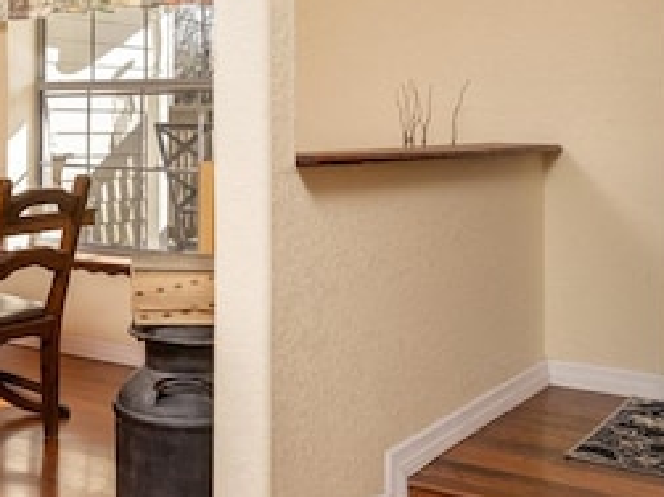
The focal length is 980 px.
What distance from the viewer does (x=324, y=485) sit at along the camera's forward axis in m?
2.24

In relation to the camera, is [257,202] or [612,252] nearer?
[257,202]

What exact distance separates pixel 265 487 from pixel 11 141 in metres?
3.22

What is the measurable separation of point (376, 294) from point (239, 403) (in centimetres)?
49

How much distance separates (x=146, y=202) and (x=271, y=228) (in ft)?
8.60

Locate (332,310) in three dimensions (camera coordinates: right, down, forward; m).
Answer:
(0.00, 0.14, 2.21)

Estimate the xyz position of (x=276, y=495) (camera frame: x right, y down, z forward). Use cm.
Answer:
(-11, 51, 208)

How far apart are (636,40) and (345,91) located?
3.73 ft

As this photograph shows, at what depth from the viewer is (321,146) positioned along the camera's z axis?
3.84 metres

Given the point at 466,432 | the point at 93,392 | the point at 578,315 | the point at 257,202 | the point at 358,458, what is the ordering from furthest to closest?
the point at 93,392 → the point at 578,315 → the point at 466,432 → the point at 358,458 → the point at 257,202

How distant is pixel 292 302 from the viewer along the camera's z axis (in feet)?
6.79

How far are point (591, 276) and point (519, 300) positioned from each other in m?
0.31

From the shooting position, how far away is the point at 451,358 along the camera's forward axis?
2790 millimetres

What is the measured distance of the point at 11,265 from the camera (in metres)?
3.29

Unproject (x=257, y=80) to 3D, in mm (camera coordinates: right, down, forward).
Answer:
(-150, -343, 1958)

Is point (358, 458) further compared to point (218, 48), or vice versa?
point (358, 458)

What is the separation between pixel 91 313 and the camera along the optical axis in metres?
4.56

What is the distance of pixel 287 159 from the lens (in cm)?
201

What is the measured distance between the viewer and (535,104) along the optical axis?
3387mm

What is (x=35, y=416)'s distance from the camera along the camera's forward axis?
3.72 metres

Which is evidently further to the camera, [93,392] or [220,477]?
[93,392]

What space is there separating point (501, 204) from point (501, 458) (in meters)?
0.80

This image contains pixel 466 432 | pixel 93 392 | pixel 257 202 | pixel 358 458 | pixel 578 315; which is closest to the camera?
pixel 257 202
